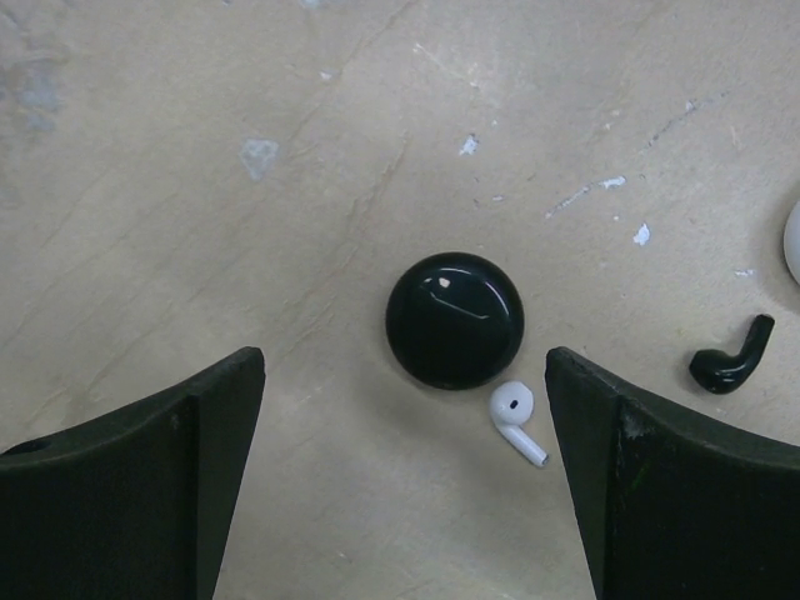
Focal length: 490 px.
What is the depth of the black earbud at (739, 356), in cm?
15.5
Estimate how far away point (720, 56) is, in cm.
17.1
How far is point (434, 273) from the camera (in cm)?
16.9
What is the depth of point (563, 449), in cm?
13.4
